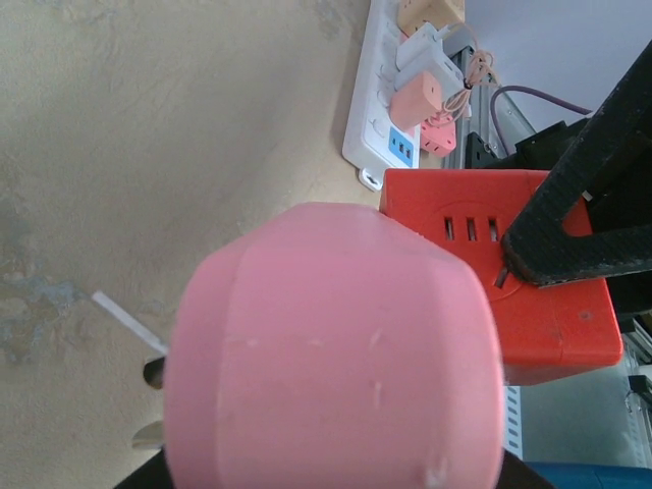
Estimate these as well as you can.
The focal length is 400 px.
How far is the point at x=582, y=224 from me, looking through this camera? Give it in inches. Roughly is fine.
4 inches
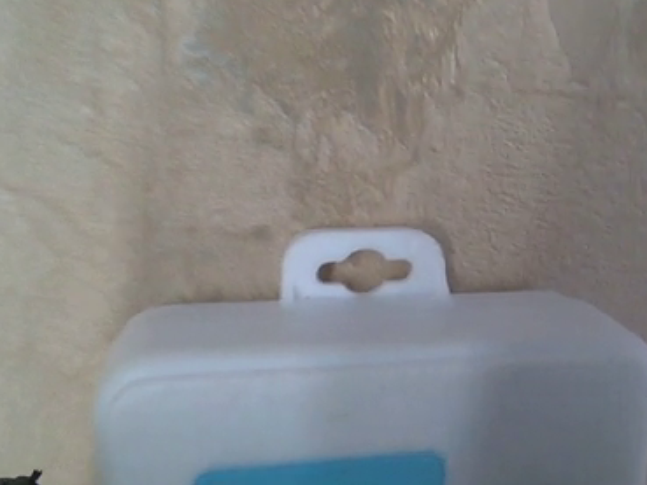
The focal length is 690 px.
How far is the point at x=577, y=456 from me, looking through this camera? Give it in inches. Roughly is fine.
4 inches
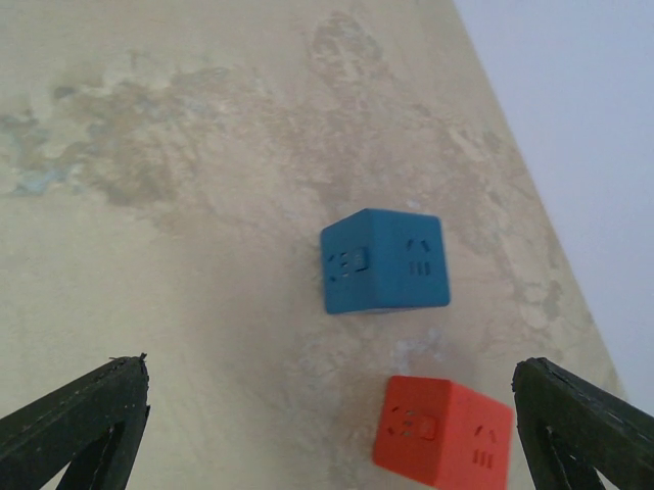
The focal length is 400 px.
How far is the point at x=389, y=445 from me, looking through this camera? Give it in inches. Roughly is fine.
10 inches
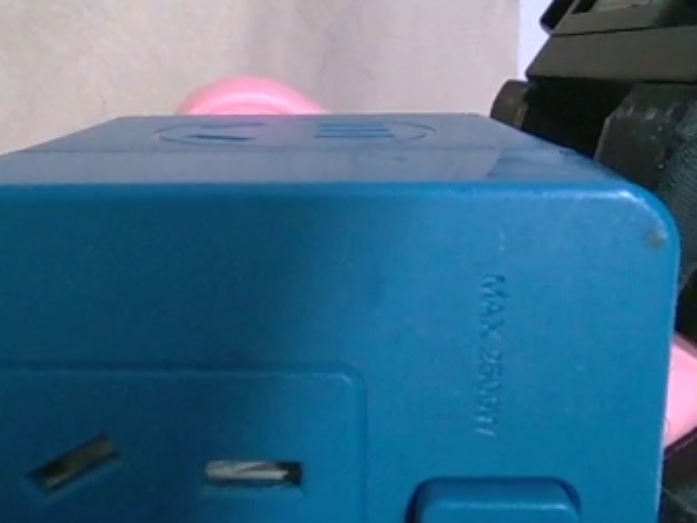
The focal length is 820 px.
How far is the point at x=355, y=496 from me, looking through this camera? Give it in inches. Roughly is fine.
3 inches
